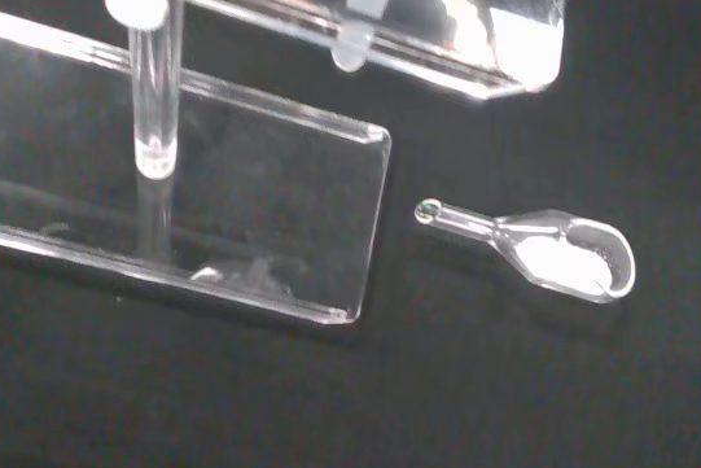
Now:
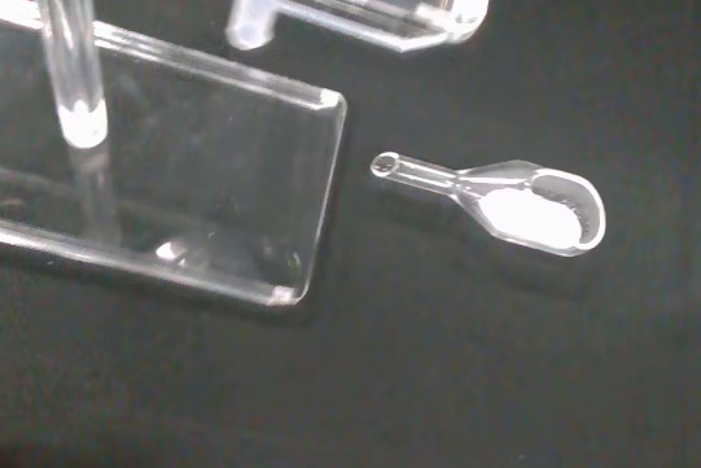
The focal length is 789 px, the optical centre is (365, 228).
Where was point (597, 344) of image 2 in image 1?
[627, 387]
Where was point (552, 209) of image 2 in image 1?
[585, 257]
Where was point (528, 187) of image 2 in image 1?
[563, 236]
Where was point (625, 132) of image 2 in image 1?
[653, 184]
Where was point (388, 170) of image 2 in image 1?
[430, 217]
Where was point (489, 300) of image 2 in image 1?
[524, 342]
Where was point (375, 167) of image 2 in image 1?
[418, 214]
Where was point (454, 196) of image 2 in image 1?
[492, 242]
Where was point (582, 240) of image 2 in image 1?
[613, 287]
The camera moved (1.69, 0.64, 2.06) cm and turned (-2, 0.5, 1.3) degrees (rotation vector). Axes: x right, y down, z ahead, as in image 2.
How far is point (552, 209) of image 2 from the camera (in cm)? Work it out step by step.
Same point in image 1: (585, 257)
Lens distortion: small
Corrected for the turn = (585, 257) rotated by (2, -0.5, -1.3) degrees = (578, 225)
Disparity in x = 578 - 552 = 26 px
Pixels from centre = 578 - 365 = 213 px
Depth = (focal length * move right - pixels from centre * move ahead) / disparity = (789 * 1.69 - 213 * 2.06) / 26 = (1333.41 - 438.78) / 26 = 894.63 / 26 = 34.4 cm
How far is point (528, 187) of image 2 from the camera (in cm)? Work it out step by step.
Same point in image 1: (563, 236)
Lens distortion: small
Corrected for the turn = (563, 236) rotated by (2, -0.5, -1.3) degrees = (556, 204)
Disparity in x = 556 - 528 = 28 px
Pixels from centre = 556 - 365 = 191 px
Depth = (focal length * move right - pixels from centre * move ahead) / disparity = (789 * 1.69 - 191 * 2.06) / 28 = (1333.41 - 393.46) / 28 = 939.95 / 28 = 33.6 cm
